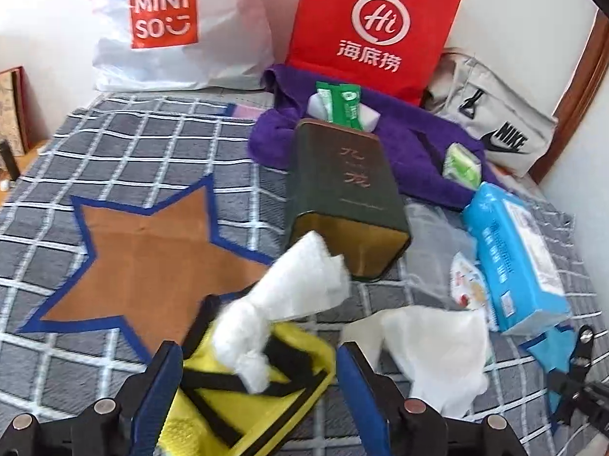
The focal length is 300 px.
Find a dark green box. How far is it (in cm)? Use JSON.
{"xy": [341, 189], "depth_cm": 18.2}
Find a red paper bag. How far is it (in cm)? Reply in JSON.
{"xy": [363, 32], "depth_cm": 30.4}
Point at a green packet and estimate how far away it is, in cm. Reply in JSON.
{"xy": [339, 99], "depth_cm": 31.1}
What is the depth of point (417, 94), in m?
0.372
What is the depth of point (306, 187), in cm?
18.1
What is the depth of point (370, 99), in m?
0.379
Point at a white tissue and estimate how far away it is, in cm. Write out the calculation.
Location: (306, 282)
Edge pixels: (226, 366), (334, 257)
Span in pixels = √((334 - 226)² + (366 - 257)²) = 153 px
Actual span ≈ 8.1 cm
Depth = focal length × actual span / span in pixels = 300 × 8.1 / 153 = 15.9 cm
